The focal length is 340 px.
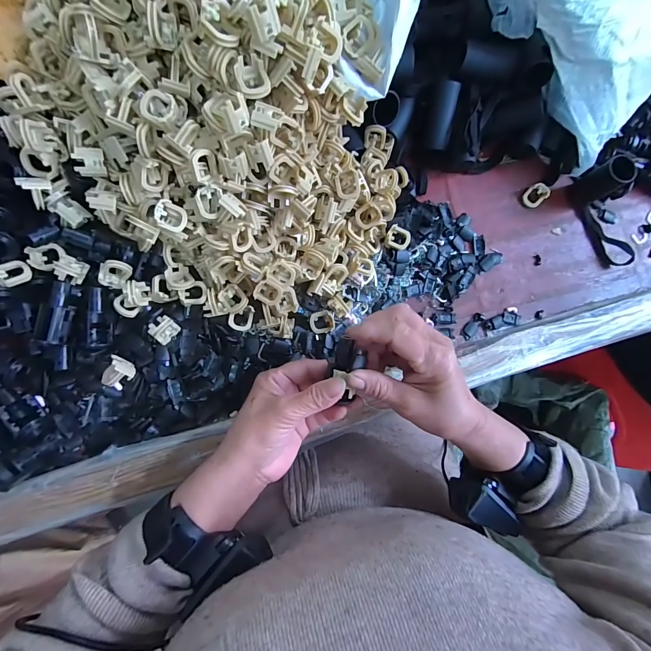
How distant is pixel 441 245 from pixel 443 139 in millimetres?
109

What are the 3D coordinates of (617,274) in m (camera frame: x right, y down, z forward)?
(0.363, -0.063, 0.423)

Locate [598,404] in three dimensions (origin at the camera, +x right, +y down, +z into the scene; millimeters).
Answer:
(517, 150, 645)

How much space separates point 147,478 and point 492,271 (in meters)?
0.415

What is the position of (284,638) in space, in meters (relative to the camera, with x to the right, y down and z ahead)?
(-0.021, 0.158, 0.172)

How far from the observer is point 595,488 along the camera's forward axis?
0.903 ft

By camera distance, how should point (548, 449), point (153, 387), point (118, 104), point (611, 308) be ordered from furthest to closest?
point (611, 308) → point (153, 387) → point (548, 449) → point (118, 104)

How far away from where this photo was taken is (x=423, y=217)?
369 mm

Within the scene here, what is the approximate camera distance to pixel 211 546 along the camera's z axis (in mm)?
252

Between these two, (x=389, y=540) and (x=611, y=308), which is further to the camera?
(x=611, y=308)

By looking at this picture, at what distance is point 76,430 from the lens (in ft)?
1.008

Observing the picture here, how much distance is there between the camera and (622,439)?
729mm

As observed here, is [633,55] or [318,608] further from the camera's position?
[633,55]

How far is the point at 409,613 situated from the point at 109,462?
0.879 ft

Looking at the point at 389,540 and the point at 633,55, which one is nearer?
the point at 389,540

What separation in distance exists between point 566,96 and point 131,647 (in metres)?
0.591

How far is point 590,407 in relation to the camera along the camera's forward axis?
0.650 metres

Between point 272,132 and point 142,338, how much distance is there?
0.210m

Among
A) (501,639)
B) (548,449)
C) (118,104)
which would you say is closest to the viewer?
(501,639)

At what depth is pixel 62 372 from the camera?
0.303 meters

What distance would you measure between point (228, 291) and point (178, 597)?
0.232 metres

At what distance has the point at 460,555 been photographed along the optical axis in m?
0.201

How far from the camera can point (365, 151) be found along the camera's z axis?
1.123 feet
